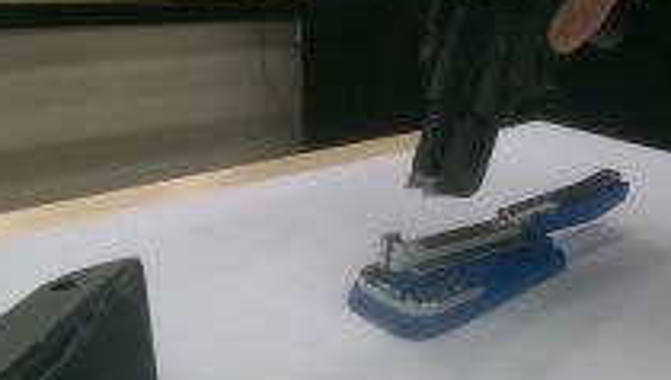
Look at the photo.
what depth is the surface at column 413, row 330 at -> 12.7 inches
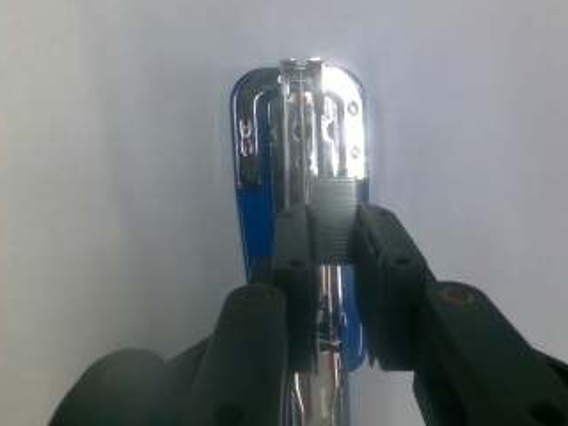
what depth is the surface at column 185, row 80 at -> 6.7 inches
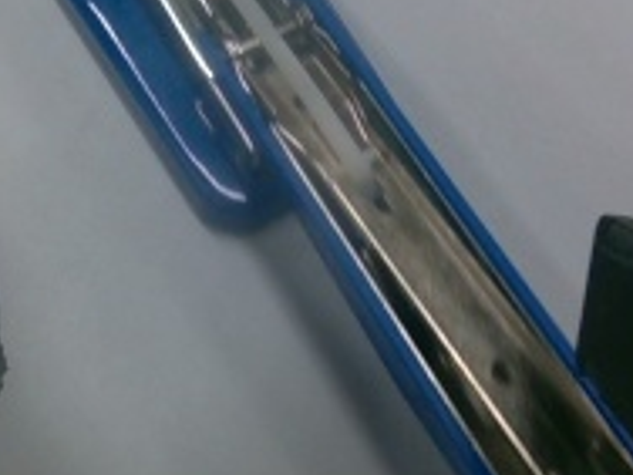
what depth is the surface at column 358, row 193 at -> 5.1 inches
